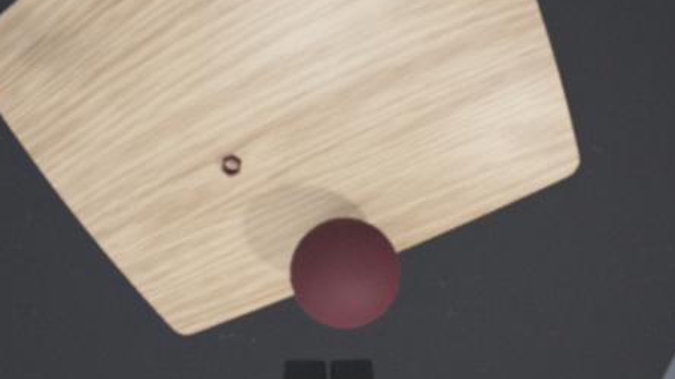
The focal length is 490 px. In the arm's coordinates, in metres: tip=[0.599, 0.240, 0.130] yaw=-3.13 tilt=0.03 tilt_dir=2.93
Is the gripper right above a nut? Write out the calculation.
Nut: pixel (231, 171)
Going straight down, the gripper lands at: (318, 147)
Error right in the picture ≈ -0.044 m
Error up in the picture ≈ -0.011 m
Picture right, in the arm's axes = (cos(yaw), sin(yaw)) = (cos(-3.13), sin(-3.13)) = (-1.000, -0.012)
Picture up, in the arm's axes = (-sin(yaw), cos(yaw)) = (0.012, -1.000)
Move = error right × picture right + error up × picture up = -0.044 × (-1.000, -0.012) + (-0.011) × (0.012, -1.000) = (0.044, 0.012) m
New position = tip + move = (0.599, 0.240) + (0.044, 0.012) = (0.643, 0.252) m
Distance to move = √(0.044² + 0.012²) = 0.046 m
Lined up (within 0.02 m)? 0.046 ≥ 0.02, so no
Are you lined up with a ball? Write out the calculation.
Ball: pixel (344, 273)
Going straight down, the gripper lands at: (318, 147)
Error right in the picture ≈ 0.011 m
Error up in the picture ≈ -0.040 m
Picture right, in the arm's axes = (cos(yaw), sin(yaw)) = (cos(-3.13), sin(-3.13)) = (-1.000, -0.012)
Picture up, in the arm's axes = (-sin(yaw), cos(yaw)) = (0.012, -1.000)
Move = error right × picture right + error up × picture up = 0.011 × (-1.000, -0.012) + (-0.040) × (0.012, -1.000) = (-0.011, 0.040) m
New position = tip + move = (0.599, 0.240) + (-0.011, 0.040) = (0.588, 0.280) m
Distance to move = √((-0.011)² + 0.040²) = 0.041 m
Lined up (within 0.02 m)? 0.041 ≥ 0.02, so no
